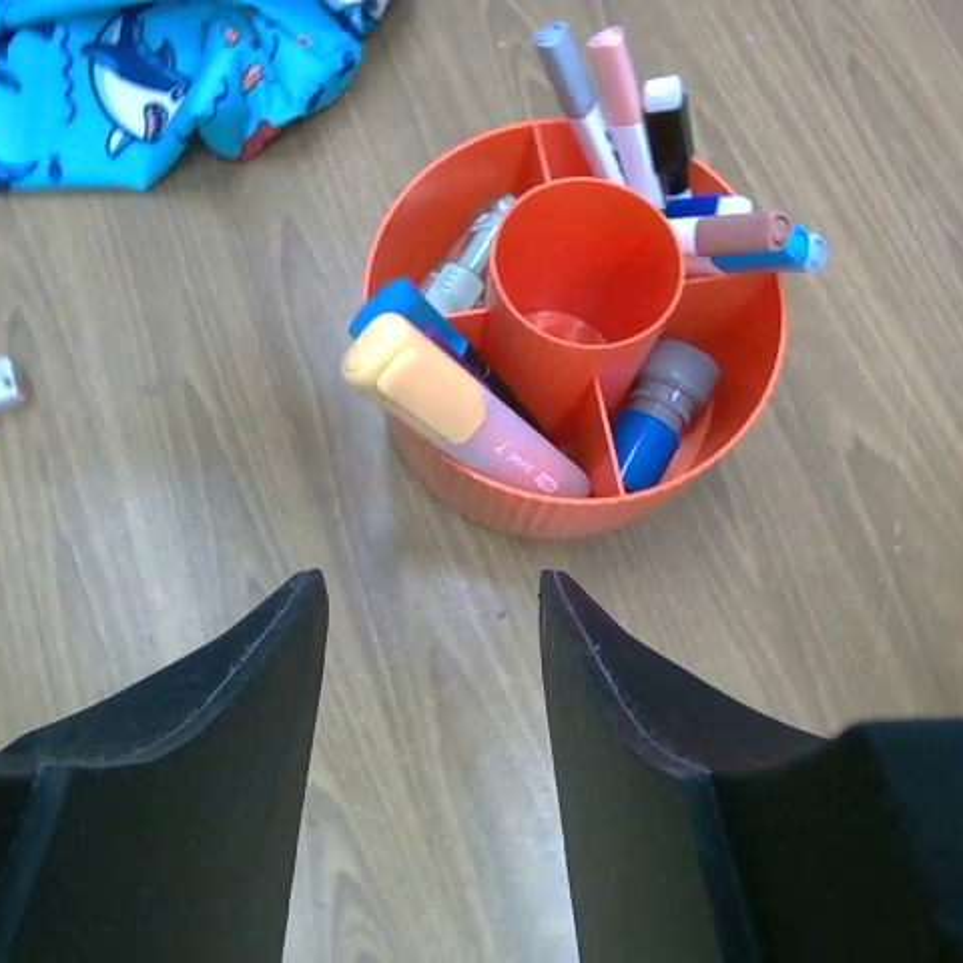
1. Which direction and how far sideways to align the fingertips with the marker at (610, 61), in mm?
It comes to 57 mm to the right.
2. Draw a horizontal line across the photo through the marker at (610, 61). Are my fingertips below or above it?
In the photo, the fingertips are below the marker at (610, 61).
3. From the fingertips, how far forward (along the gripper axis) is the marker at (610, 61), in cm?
19.6 cm from the fingertips.
